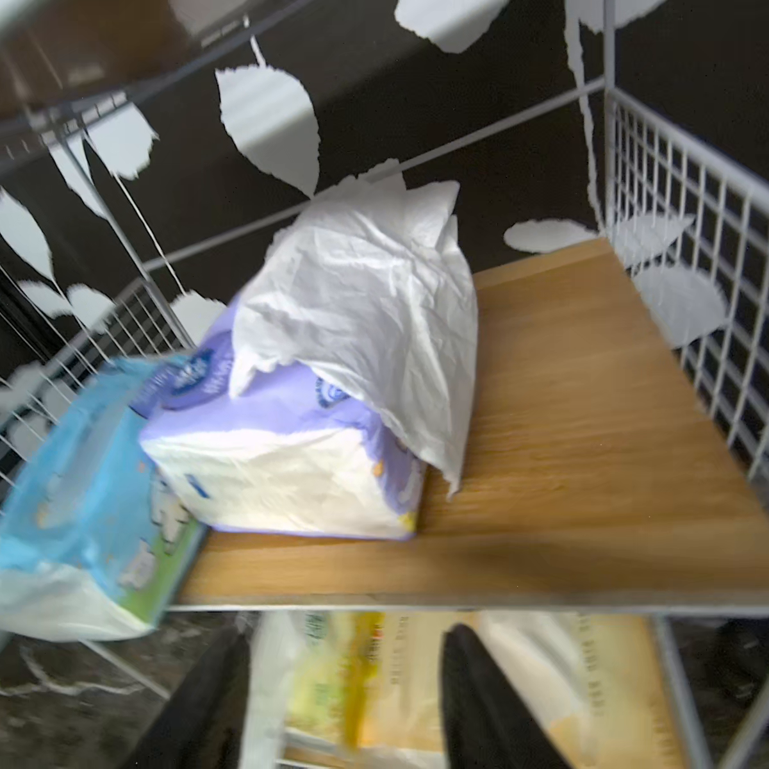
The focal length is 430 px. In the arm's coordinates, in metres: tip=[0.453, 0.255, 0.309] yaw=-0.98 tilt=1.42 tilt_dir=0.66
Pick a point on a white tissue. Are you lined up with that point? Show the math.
White tissue: at (359, 300)
Where the gripper would land, going straight down: (393, 712)
Gap right in the image: about 0.018 m, ignoring height (the point only appears left of the landing spot because of the viewpoint)
Gap up in the image: about 0.086 m
Image right, in the arm's axes = (cos(yaw), sin(yaw)) = (cos(-0.98), sin(-0.98)) = (0.557, -0.830)
Image up, in the arm's axes = (-sin(yaw), cos(yaw)) = (0.830, 0.557)
Move = gap right * image right + gap up * image up = 0.018 * (0.557, -0.830) + 0.086 * (0.830, 0.557) = (0.081, 0.033) m
Target = tip + move = (0.453, 0.255) + (0.081, 0.033) = (0.534, 0.288) m
Distance to move = sqrt(0.081^2 + 0.033^2) = 0.087 m
Lined up (within 0.02 m)? 0.087 >= 0.02, so no
